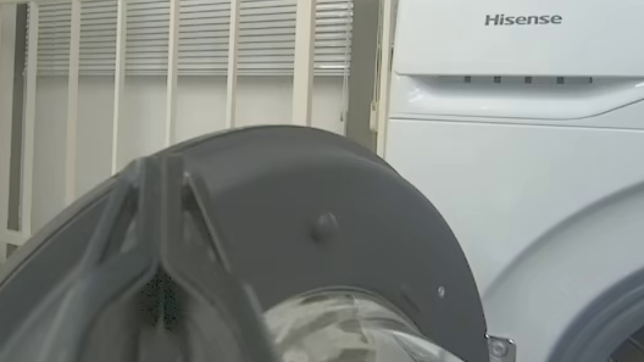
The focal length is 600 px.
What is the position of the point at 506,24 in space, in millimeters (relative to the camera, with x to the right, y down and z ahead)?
(147, -128, 525)

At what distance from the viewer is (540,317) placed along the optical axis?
1.808 ft

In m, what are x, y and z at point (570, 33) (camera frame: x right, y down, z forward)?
(0.188, -0.116, 0.511)

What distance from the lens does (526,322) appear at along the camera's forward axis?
21.86 inches

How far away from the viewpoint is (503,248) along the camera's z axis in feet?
1.806

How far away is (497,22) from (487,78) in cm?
4.7

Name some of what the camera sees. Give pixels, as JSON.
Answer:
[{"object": "cream railing", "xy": [170, 51]}]

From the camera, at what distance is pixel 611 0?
50.2 cm

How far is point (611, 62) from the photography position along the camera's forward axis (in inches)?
19.74

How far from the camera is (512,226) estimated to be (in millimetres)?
545

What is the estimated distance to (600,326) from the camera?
536 mm

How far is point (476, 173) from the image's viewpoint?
1.793 feet
